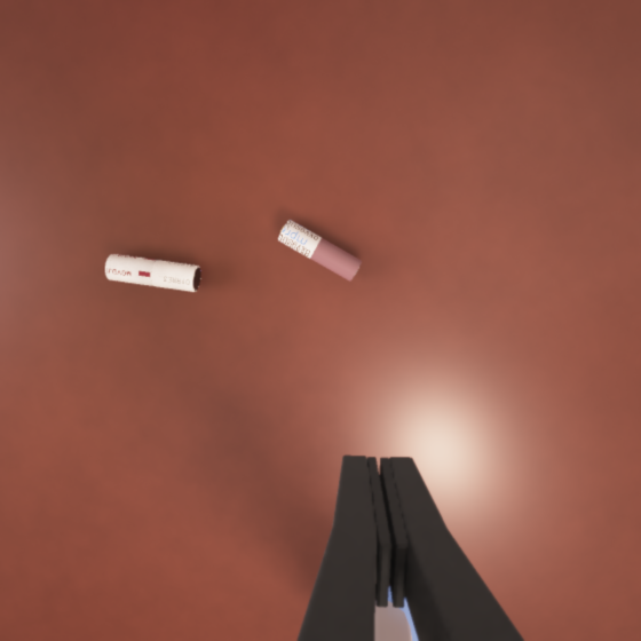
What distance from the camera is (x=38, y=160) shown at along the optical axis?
1.282 ft

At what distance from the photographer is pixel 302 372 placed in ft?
1.362

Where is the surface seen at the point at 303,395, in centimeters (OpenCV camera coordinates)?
(-1.4, 6.4, 41.9)

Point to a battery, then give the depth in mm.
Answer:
(319, 250), 374 mm

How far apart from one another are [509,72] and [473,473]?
31.9 cm

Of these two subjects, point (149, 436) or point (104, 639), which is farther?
point (104, 639)

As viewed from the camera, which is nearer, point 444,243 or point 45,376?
point 444,243

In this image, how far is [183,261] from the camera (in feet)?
1.316

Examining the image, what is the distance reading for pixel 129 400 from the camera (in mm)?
430

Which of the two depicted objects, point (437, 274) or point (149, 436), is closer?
point (437, 274)

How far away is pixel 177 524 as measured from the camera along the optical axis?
17.85 inches

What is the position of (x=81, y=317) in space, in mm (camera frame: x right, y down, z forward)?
(-202, -2, 416)

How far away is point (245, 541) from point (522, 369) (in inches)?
11.44

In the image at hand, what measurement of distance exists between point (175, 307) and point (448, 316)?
22.4 cm

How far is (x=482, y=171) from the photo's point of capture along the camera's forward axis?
0.373 m

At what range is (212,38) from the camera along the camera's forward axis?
0.364m

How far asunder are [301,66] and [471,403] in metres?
0.297

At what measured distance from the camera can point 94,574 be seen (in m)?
0.470
